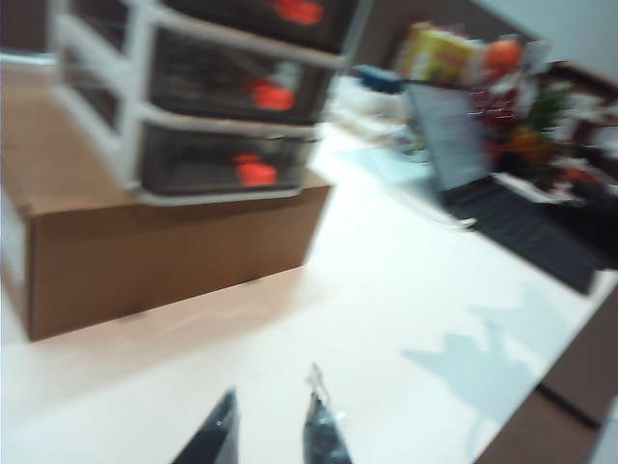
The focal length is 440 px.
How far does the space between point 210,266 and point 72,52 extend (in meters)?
0.175

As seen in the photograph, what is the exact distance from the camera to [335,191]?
619 mm

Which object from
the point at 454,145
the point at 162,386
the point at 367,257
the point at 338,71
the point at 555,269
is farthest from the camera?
the point at 454,145

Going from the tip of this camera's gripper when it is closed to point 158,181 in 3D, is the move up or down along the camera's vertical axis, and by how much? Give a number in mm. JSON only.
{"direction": "up", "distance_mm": 69}

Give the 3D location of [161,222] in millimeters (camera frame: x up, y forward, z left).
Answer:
(7, 281, 99)

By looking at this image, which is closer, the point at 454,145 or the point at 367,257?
the point at 367,257

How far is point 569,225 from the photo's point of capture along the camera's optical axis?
1.092 ft

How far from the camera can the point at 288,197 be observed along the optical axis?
0.359m

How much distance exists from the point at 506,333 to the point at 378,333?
162 mm

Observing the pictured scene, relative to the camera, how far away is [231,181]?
0.975 feet

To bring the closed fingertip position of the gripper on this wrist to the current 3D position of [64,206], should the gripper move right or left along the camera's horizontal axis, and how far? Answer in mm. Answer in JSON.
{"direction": "left", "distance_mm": 122}

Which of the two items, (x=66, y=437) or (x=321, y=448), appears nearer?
(x=321, y=448)

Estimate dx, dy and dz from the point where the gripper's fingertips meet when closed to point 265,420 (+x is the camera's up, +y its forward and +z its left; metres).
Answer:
(-0.078, 0.178, 0.023)

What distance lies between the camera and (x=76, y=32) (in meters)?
0.286

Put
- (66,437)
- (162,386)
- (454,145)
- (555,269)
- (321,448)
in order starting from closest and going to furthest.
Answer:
(321,448) → (66,437) → (162,386) → (555,269) → (454,145)

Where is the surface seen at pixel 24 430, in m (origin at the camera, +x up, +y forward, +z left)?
(-0.099, 0.218, 0.146)

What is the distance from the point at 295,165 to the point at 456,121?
1.787 ft

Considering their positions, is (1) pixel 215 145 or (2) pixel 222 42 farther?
(1) pixel 215 145

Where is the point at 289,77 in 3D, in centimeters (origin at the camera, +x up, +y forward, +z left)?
(10.3, 29.1, 1.9)

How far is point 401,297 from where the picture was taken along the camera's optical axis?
447 millimetres

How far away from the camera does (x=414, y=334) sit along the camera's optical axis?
0.400 metres

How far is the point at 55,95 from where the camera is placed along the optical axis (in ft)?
1.069

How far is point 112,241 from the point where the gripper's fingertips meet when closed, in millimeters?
199

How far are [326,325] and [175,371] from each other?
0.134 m

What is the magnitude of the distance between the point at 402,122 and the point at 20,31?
0.666m

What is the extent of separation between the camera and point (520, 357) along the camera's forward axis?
1.412 feet

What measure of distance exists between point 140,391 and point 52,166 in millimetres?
141
